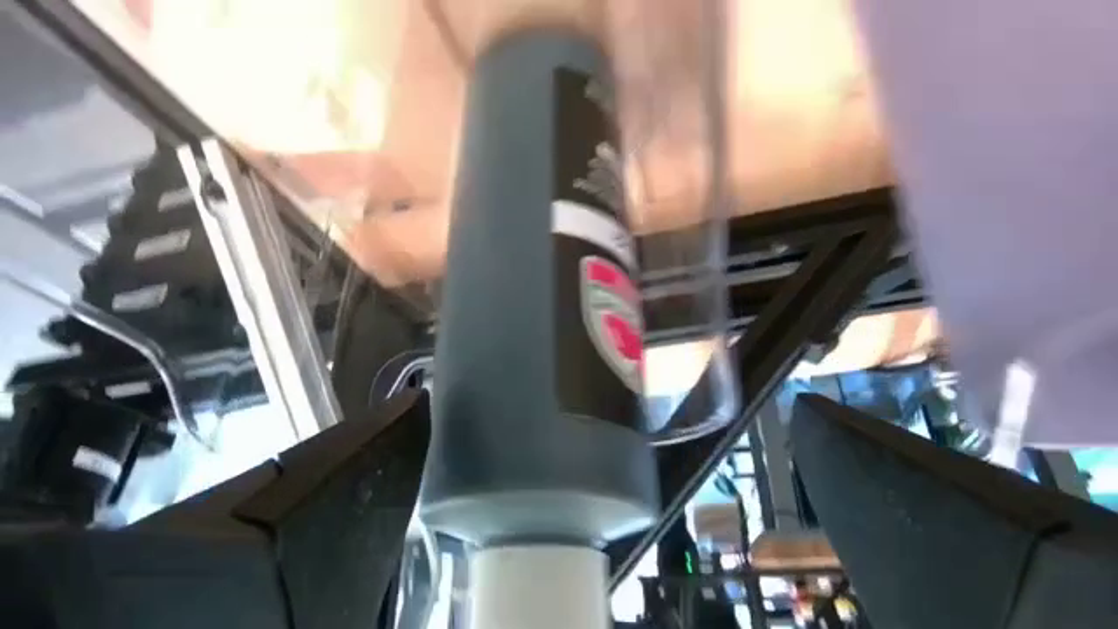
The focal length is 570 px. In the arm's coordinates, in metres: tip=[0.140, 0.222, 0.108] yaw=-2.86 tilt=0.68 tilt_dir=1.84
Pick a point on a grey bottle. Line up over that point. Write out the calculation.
Grey bottle: pixel (538, 297)
Going straight down, the gripper lands at: (614, 412)
Error right in the image ≈ -0.015 m
Error up in the image ≈ 0.002 m
Image right, in the arm's axes = (cos(yaw), sin(yaw)) = (cos(-2.86), sin(-2.86)) = (-0.961, -0.278)
Image up, in the arm's axes = (-sin(yaw), cos(yaw)) = (0.278, -0.961)
Move = error right × image right + error up × image up = -0.015 × (-0.961, -0.278) + 0.002 × (0.278, -0.961) = (0.015, 0.002) m
Target = tip + move = (0.140, 0.222) + (0.015, 0.002) = (0.155, 0.224) m
Length of the move = √(0.015² + 0.002²) = 0.015 m
Already lined up (within 0.02 m)? 0.015 < 0.02, so yes
